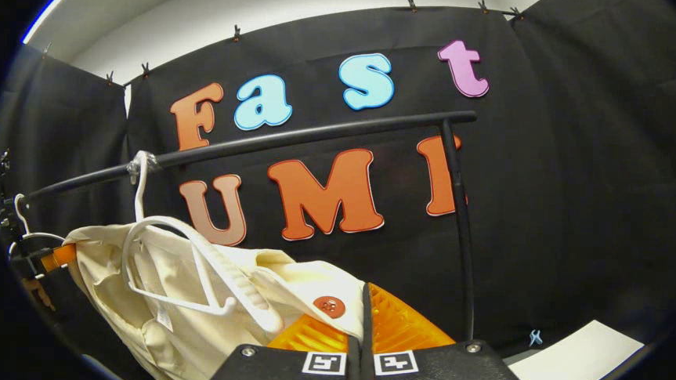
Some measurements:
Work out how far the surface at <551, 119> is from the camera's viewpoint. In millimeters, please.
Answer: 745 millimeters from the camera.
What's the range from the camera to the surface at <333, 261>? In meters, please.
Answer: It's 0.860 meters away.
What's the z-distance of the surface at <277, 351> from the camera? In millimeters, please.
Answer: About 71 millimeters from the camera.
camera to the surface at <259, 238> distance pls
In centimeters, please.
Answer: Roughly 88.5 centimeters.
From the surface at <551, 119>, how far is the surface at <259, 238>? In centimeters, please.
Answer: Straight line: 132.7 centimeters.
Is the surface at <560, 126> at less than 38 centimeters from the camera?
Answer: nope
